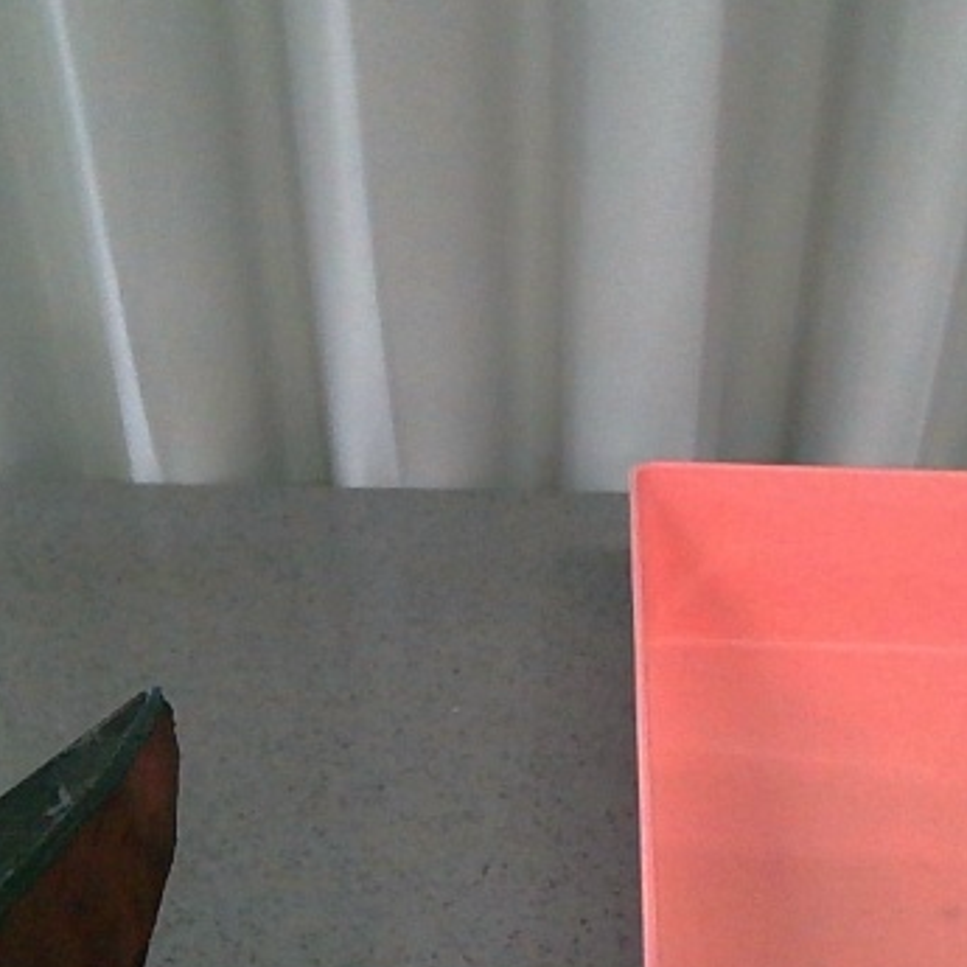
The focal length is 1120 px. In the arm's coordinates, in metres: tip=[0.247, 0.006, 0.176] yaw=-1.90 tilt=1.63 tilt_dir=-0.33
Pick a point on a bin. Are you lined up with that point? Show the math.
Bin: at (895, 772)
Going straight down, the gripper lands: below the picture
Offset right in the picture ~ 0.147 m
Offset up in the picture ~ 0.307 m
Picture right, in the arm's axes = (cos(yaw), sin(yaw)) = (cos(-1.90), sin(-1.90)) = (-0.323, -0.946)
Picture up, in the arm's axes = (-sin(yaw), cos(yaw)) = (0.946, -0.323)
Move = offset right * picture right + offset up * picture up = 0.147 * (-0.323, -0.946) + 0.307 * (0.946, -0.323) = (0.243, -0.238) m
New position = tip + move = (0.247, 0.006) + (0.243, -0.238) = (0.490, -0.232) m
Length of the move = sqrt(0.243**2 + (-0.238)**2) = 0.340 m
Lined up (within 0.02 m)? 0.340 >= 0.02, so no
